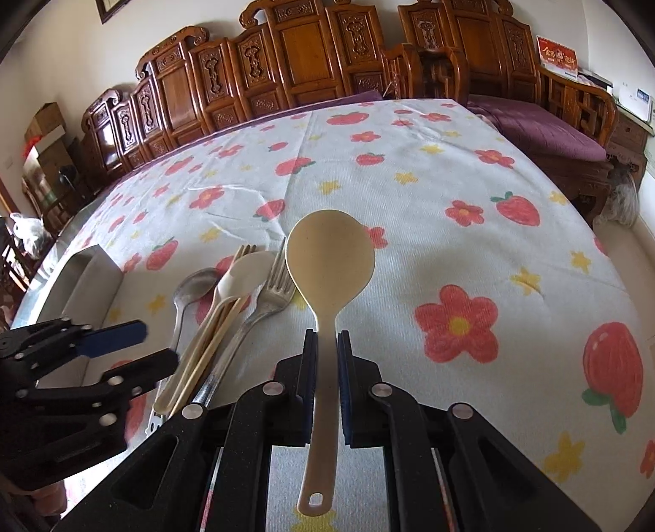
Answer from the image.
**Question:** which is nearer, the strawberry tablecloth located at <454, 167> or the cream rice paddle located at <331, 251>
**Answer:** The cream rice paddle

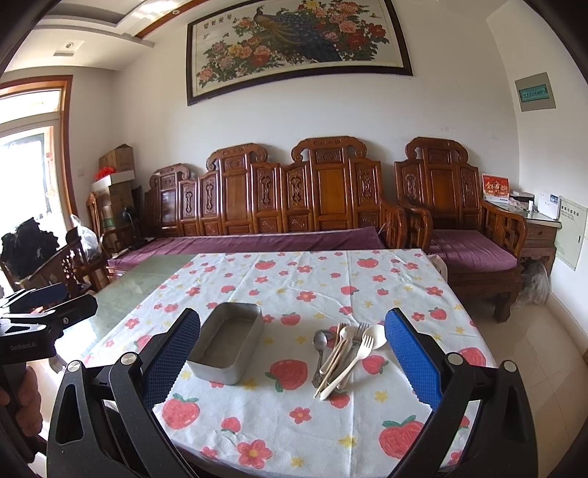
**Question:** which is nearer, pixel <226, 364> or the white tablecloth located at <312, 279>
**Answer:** Pixel <226, 364>

